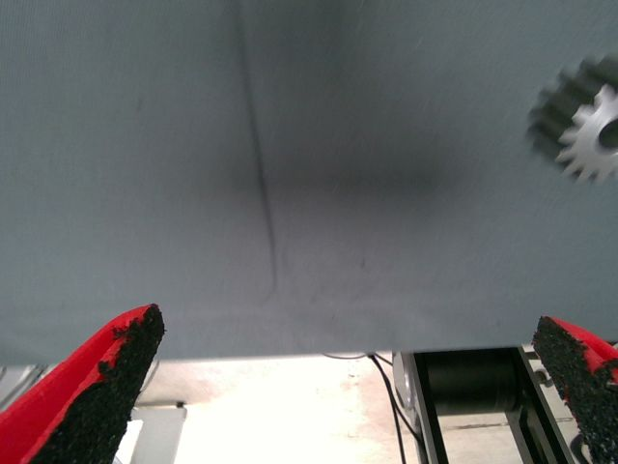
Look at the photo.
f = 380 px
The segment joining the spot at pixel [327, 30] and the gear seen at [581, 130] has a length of 3.9 in.
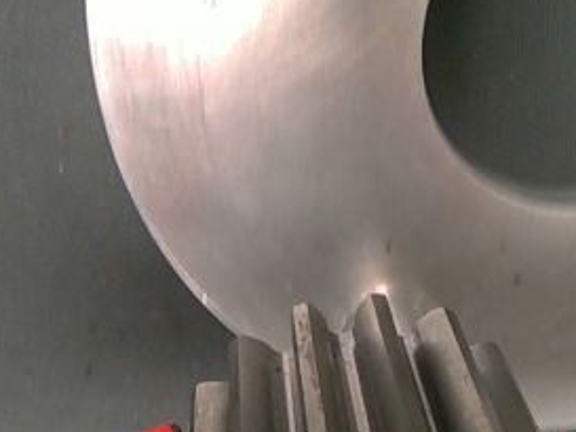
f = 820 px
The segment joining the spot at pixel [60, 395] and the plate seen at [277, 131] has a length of 2.5 in.
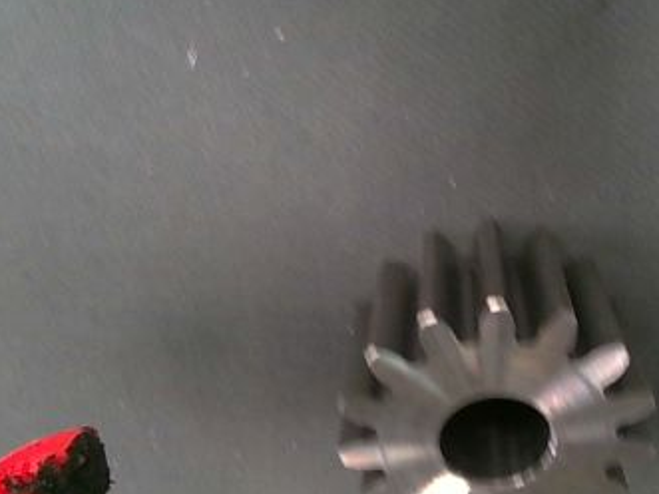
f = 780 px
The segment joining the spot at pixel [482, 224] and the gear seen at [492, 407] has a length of 1.0 in.
